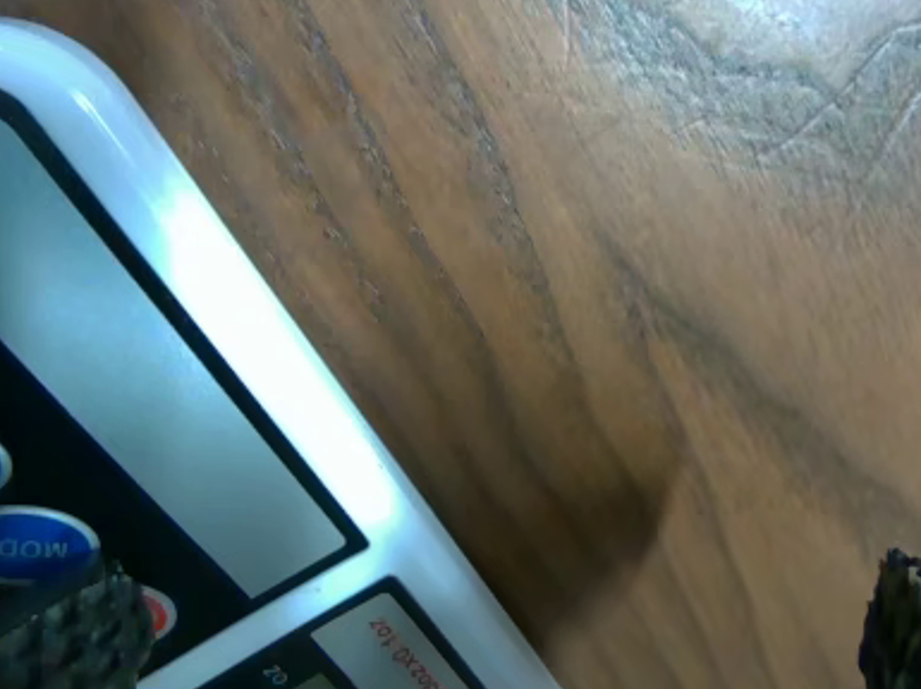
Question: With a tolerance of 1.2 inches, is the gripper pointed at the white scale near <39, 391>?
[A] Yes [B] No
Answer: [B]

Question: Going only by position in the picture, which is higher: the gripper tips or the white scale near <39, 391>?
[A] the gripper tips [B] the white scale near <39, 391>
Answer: [B]

